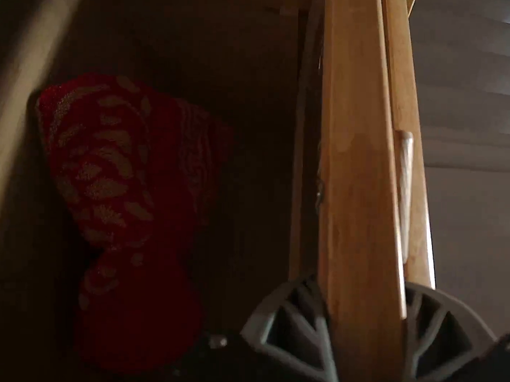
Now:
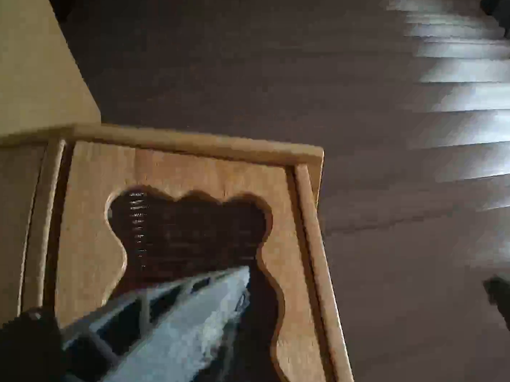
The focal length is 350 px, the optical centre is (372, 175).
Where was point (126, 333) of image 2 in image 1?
on the gripper
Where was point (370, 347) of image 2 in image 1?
hidden
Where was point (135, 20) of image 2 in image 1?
out of view
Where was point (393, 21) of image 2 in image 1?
out of view
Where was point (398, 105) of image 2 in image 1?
[475, 41]
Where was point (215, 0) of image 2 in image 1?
out of view
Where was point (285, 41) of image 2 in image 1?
out of view
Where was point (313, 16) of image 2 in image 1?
out of view
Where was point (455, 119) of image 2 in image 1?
out of view
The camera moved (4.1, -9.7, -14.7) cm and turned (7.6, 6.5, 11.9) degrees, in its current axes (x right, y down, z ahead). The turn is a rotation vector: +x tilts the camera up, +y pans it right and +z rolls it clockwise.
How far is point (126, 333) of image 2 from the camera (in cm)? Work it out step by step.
Same point in image 1: it moves with the camera, so can't triangulate
Estimated depth ≈ 7.0 cm
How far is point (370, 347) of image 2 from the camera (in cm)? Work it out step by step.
Same point in image 1: hidden, so can't triangulate
Estimated depth ≈ 109.9 cm
